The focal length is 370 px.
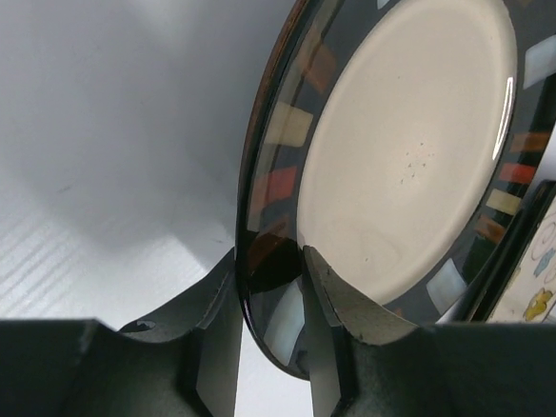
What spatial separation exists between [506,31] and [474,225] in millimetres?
114

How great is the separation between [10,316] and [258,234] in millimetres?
92

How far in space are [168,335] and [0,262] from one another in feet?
0.297

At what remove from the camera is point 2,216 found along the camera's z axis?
114 millimetres

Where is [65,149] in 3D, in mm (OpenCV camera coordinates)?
(-67, -18, 116)

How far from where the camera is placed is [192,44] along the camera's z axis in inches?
4.92

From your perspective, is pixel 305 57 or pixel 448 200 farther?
pixel 448 200

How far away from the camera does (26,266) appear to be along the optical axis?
0.125 meters

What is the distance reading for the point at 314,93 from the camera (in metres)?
0.113

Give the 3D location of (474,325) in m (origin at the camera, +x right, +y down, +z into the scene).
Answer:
(0.018, 0.011, 0.034)

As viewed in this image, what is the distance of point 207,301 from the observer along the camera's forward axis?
8.9 cm

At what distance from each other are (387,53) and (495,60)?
0.081 meters

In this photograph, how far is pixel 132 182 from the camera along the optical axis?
0.133 metres

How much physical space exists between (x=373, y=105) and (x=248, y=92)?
0.164 feet

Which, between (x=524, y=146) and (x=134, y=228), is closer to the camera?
(x=134, y=228)

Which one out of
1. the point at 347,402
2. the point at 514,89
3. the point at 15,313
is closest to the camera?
the point at 347,402

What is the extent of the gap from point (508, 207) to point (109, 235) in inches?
9.32

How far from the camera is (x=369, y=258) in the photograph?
0.194 meters

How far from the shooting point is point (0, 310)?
126 mm

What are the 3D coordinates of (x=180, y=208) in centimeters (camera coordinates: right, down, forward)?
(-3.9, 0.0, 14.8)

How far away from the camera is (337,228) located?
166 mm

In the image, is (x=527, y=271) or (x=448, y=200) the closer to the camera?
(x=448, y=200)

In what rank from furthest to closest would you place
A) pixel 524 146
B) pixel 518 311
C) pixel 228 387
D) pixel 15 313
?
pixel 518 311
pixel 524 146
pixel 15 313
pixel 228 387
